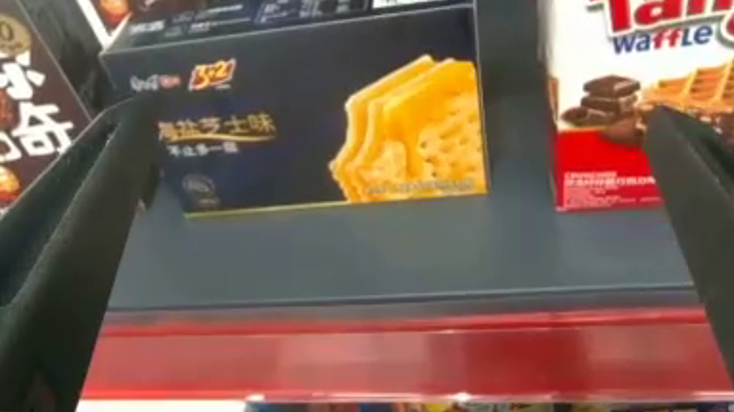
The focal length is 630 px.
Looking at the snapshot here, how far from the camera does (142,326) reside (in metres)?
0.29

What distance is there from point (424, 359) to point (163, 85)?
16.3cm

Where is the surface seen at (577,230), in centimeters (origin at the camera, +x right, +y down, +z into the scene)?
(9.3, 1.0, 28.6)

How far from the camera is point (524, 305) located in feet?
0.87

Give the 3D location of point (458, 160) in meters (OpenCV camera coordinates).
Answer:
(0.042, -0.022, 0.294)

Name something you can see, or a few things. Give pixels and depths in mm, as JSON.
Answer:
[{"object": "dark blue cracker box", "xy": [303, 94], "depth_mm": 272}]

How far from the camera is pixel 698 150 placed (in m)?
0.11

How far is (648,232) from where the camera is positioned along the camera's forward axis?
27.9cm

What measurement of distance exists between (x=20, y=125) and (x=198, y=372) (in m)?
0.15

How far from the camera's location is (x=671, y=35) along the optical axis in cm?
22.2

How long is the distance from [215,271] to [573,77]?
0.605 feet

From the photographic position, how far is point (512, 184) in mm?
312

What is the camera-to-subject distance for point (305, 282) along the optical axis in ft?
0.96

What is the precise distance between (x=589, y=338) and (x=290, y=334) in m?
0.12

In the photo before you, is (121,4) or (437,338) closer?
(437,338)

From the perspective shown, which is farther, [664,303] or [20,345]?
[664,303]

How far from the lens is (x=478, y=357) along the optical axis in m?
0.27
